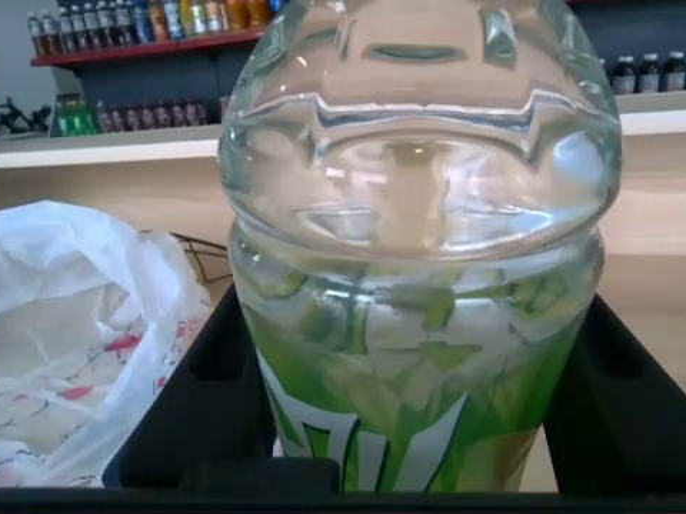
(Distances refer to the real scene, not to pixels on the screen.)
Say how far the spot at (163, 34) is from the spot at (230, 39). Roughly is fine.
27 centimetres.
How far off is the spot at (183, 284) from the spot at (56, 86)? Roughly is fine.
240 centimetres.
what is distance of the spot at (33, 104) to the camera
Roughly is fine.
238 centimetres.
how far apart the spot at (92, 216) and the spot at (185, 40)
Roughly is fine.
162 centimetres.
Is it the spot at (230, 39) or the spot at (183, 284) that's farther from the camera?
The spot at (230, 39).
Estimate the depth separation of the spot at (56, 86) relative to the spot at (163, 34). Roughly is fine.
48 centimetres.
